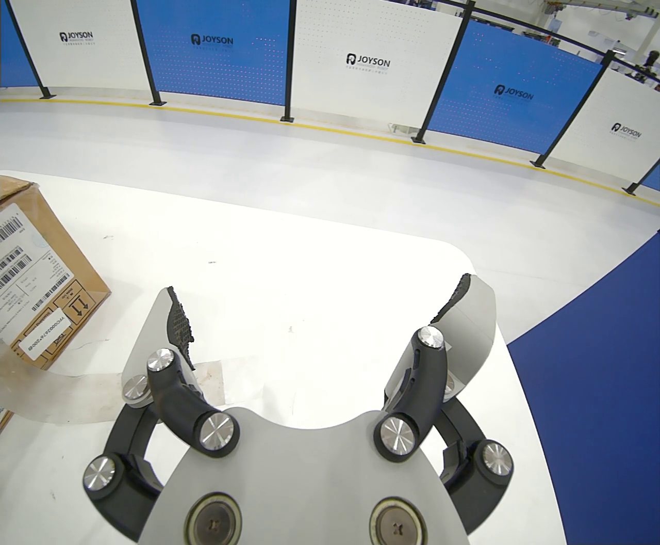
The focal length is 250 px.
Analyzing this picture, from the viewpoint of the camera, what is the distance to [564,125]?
219.6 cm

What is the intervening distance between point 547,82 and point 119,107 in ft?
13.66

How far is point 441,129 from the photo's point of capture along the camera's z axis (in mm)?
2423

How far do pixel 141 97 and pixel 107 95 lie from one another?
1.318ft

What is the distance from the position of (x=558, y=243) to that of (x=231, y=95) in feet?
10.32

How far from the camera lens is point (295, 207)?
1582 mm

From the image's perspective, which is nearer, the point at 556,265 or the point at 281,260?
the point at 281,260

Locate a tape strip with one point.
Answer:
[77,382]

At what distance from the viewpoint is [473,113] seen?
227.9 centimetres

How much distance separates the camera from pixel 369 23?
191.5 centimetres

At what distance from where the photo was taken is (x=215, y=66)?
2.28 m

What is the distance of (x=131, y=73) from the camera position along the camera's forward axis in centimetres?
240.9

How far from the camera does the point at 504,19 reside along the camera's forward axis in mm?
1768

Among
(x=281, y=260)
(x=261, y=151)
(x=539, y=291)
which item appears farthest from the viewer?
(x=261, y=151)

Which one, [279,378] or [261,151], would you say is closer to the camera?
[279,378]

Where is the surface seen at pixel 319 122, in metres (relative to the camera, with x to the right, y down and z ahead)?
(0.099, -1.525, 2.530)

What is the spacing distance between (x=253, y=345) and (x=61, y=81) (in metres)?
4.06

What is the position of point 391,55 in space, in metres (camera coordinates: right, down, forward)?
(0.730, -1.884, 2.049)
